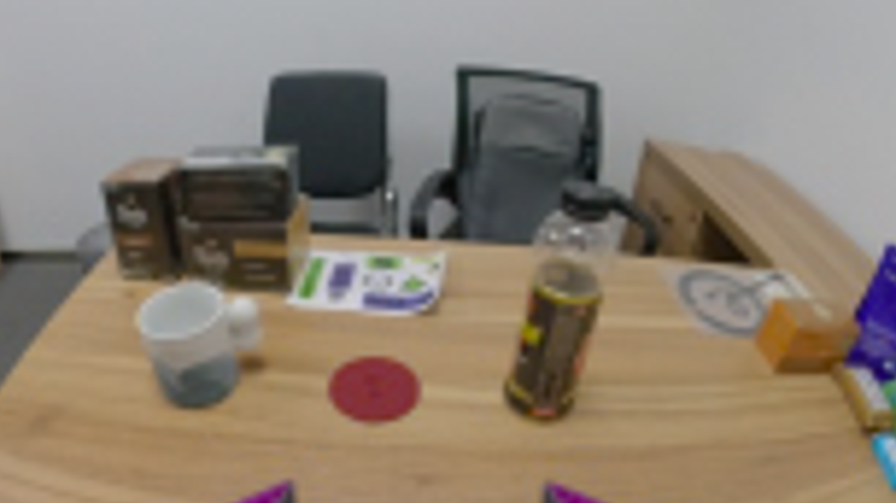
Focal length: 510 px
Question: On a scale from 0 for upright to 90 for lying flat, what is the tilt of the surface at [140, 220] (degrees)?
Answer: 1°

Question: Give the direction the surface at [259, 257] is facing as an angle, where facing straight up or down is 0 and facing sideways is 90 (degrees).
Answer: 88°

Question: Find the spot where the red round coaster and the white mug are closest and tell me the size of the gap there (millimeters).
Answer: 76 millimetres

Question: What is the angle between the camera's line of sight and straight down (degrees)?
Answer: 61°

